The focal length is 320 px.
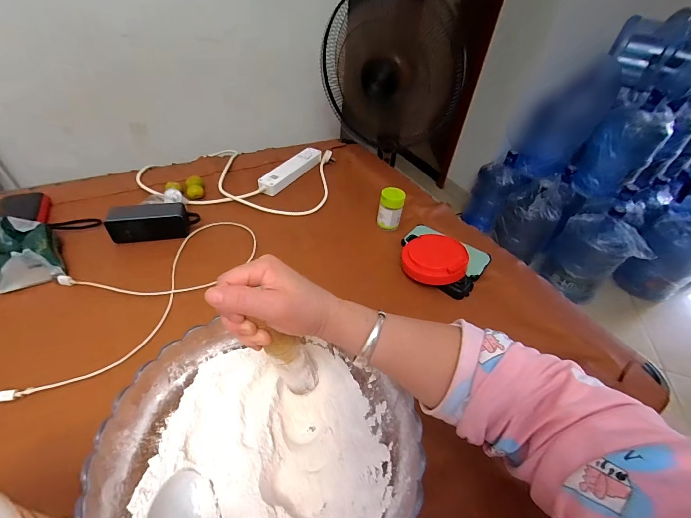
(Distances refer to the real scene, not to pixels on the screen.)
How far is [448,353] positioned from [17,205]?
2.713 feet

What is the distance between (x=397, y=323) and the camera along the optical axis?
0.30 metres

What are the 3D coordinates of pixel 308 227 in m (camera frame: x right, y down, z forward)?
(-0.077, -0.064, 0.660)

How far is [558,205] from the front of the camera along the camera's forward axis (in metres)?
1.53

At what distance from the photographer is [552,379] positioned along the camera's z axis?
252 mm

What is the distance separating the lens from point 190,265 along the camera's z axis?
580mm

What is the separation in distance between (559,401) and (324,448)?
0.23 metres

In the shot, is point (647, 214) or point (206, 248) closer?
point (206, 248)

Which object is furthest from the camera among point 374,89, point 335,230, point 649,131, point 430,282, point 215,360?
point 649,131

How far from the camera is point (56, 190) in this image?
2.249 feet

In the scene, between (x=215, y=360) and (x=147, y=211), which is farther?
(x=147, y=211)

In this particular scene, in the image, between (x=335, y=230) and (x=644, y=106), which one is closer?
(x=335, y=230)

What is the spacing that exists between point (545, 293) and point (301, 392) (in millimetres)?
475

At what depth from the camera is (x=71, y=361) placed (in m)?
0.45

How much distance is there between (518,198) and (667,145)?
580 mm

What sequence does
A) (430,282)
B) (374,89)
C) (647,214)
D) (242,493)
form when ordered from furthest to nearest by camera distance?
1. (647,214)
2. (374,89)
3. (430,282)
4. (242,493)

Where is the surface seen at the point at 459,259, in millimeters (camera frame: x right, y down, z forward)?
(202, 1, 564)

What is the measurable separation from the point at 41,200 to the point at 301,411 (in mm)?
683

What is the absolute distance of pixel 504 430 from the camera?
0.27 meters

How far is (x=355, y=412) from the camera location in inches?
14.24

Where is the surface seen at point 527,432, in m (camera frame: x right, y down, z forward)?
(0.145, 0.138, 0.253)

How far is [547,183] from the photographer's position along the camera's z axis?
56.83 inches

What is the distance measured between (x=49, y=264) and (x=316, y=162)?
23.41 inches
